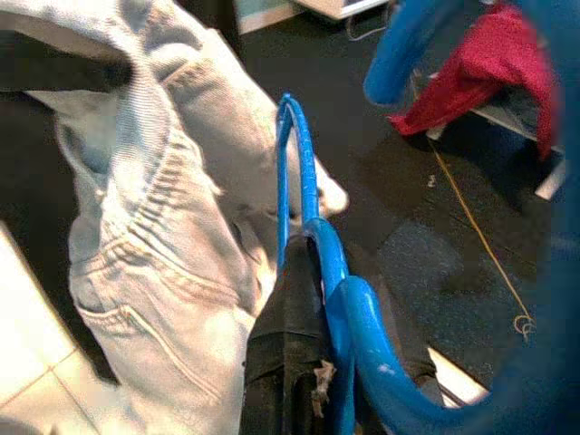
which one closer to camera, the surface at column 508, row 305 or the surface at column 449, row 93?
the surface at column 508, row 305
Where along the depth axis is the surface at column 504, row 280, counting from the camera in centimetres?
101.9 cm
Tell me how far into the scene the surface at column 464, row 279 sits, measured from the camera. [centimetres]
101.3 cm
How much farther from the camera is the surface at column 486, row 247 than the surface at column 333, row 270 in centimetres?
100.7 cm
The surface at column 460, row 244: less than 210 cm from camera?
yes
